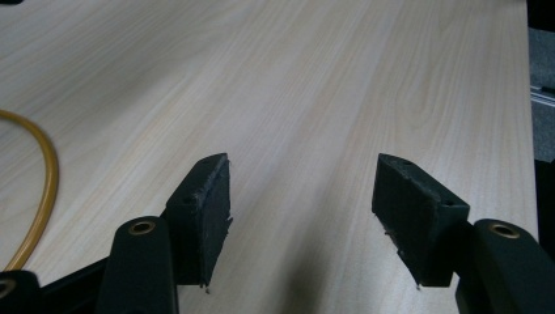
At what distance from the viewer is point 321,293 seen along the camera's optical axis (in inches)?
5.06

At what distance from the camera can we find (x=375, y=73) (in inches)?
8.29

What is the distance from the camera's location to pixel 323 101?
0.638 feet

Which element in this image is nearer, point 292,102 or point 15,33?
point 292,102

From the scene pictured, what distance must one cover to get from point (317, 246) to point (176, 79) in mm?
151

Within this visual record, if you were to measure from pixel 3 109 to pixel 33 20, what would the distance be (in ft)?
0.350

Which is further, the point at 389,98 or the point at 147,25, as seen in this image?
the point at 147,25

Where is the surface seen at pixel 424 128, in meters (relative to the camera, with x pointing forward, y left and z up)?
(0.182, -0.095, 0.018)

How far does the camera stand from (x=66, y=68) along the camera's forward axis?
20.9 centimetres

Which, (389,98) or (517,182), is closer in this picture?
(517,182)

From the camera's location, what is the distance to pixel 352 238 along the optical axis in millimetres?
142

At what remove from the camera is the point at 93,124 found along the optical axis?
0.592ft

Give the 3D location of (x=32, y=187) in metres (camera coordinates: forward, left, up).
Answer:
(0.155, 0.135, -0.017)

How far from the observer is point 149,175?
16.1cm

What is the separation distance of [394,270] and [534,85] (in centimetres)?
155.0

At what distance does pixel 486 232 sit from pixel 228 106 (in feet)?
0.517

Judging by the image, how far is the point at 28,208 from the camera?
5.84 inches
